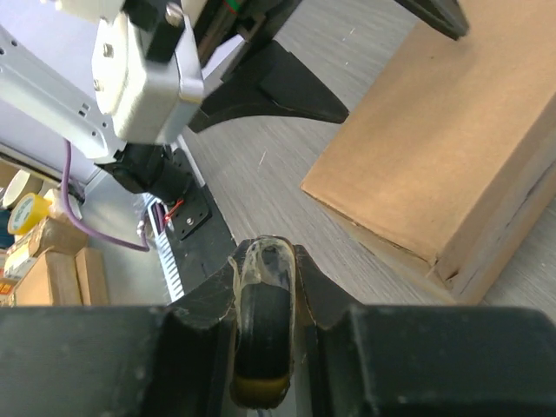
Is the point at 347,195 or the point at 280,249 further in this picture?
the point at 347,195

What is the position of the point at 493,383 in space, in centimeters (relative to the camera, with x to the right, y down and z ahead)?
(1.9, 1.5, 3.0)

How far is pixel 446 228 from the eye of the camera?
17.1cm

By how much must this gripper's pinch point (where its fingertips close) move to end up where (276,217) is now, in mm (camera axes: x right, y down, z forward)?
(-1, -5, 299)

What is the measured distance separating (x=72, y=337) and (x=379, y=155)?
0.657ft

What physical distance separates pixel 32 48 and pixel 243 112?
63.1 cm

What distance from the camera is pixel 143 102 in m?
0.114

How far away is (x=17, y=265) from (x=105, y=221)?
16.3cm

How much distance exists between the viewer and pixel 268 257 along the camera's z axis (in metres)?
0.102

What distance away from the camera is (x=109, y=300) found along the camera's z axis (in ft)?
1.873

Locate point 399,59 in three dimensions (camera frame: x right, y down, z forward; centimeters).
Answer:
(8.2, -10.2, 23.1)

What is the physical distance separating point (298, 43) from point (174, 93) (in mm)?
533

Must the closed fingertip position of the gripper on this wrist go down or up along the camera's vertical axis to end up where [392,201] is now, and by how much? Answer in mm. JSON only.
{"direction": "up", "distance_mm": 22}

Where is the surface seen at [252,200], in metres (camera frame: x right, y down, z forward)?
(-0.038, -0.011, 0.487)

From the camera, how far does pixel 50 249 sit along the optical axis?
1.941ft

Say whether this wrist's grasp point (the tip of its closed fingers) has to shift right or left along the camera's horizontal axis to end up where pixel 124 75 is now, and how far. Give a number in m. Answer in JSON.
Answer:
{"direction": "left", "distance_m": 0.047}

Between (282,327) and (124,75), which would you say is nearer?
(282,327)

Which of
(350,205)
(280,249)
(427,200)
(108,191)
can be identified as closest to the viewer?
(280,249)

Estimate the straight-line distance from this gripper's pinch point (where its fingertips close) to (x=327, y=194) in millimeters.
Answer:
81

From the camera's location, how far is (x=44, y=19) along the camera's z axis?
0.599m

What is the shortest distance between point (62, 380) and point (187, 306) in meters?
0.047

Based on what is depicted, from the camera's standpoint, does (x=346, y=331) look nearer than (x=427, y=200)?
Yes

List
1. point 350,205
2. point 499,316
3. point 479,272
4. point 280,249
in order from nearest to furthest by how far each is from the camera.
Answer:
point 499,316 → point 280,249 → point 350,205 → point 479,272

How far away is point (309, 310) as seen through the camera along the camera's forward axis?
0.073m

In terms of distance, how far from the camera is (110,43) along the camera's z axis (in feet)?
0.354

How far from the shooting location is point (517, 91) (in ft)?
0.588

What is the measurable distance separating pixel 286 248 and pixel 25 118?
805 mm
